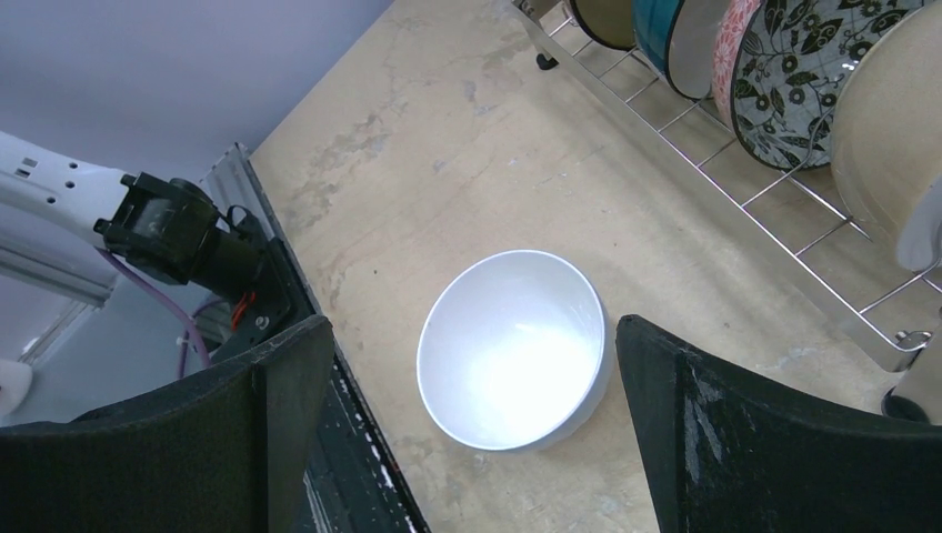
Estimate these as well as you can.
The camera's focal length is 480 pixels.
In this wrist-cam shot, is the beige bowl at (888, 116) on the left or the right side of the fingers?
Right
How far must I push the gripper forward so the fingertips line up with the beige bowl at (888, 116)? [cm]
About 6.5 cm
